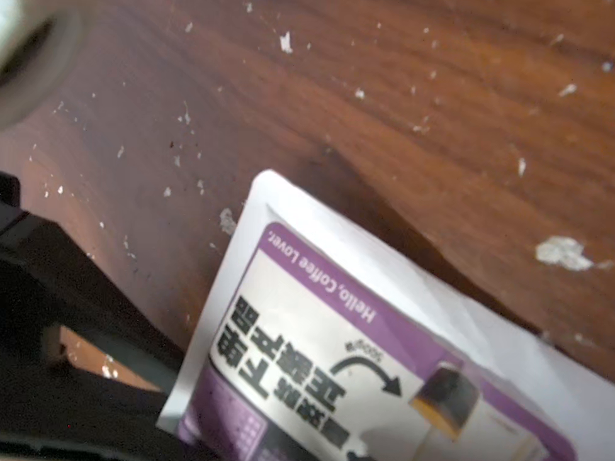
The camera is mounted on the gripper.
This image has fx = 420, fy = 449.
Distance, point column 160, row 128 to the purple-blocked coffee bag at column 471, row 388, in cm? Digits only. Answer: 15.0
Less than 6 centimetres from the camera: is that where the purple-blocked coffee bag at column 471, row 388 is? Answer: No
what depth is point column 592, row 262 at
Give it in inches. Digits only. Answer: 3.6
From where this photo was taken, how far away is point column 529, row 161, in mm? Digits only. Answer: 100
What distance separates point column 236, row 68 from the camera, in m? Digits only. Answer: 0.159
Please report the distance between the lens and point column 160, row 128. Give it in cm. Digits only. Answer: 18.0
